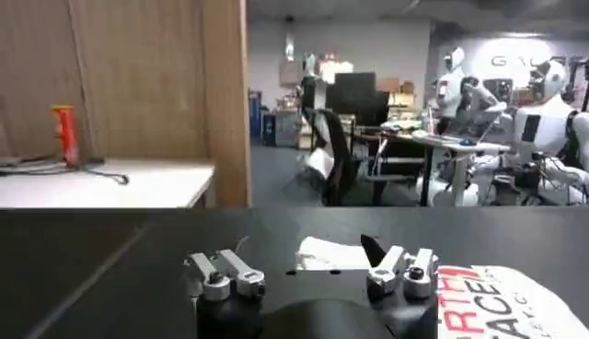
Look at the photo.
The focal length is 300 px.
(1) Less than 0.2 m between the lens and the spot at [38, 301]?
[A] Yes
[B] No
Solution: [B] No
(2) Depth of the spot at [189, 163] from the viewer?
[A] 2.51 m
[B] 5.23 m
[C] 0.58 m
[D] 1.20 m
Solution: [D] 1.20 m
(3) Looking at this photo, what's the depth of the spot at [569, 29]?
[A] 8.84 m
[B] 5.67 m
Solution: [B] 5.67 m
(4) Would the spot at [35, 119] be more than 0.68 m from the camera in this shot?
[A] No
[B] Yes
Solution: [B] Yes
